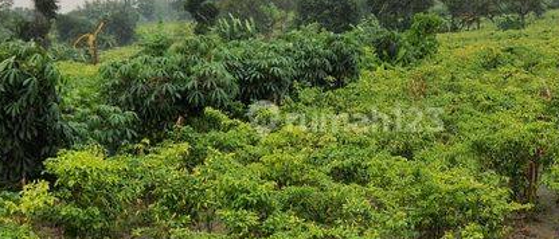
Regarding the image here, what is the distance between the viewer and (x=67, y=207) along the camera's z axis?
589 cm

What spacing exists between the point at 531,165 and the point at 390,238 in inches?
122

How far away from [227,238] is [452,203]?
229 centimetres

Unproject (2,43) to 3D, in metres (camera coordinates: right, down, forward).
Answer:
(-3.86, -1.07, 9.32)

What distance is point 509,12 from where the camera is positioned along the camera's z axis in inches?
1679

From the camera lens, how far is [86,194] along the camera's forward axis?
20.4 ft

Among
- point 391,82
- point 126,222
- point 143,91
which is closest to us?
point 126,222

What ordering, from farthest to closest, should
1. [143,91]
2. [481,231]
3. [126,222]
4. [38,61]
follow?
[143,91] > [38,61] > [126,222] > [481,231]

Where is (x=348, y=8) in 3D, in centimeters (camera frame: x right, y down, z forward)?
(425, -678, 3839)

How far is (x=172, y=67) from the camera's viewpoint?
37.9ft

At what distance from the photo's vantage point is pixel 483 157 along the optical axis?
8.30 metres

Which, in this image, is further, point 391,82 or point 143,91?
point 391,82

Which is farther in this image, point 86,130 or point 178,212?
point 86,130

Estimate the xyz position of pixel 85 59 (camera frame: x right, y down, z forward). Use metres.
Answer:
(-9.25, -2.88, 31.52)

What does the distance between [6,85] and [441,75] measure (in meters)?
10.7

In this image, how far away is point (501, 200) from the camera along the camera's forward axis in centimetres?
655

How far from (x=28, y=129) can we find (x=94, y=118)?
1186mm

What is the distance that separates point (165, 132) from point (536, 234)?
6318 mm

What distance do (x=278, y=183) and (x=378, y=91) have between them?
7039 millimetres

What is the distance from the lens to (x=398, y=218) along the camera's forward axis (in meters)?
5.80

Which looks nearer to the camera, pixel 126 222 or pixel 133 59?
pixel 126 222

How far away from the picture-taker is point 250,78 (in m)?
13.2

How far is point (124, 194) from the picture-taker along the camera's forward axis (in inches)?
247
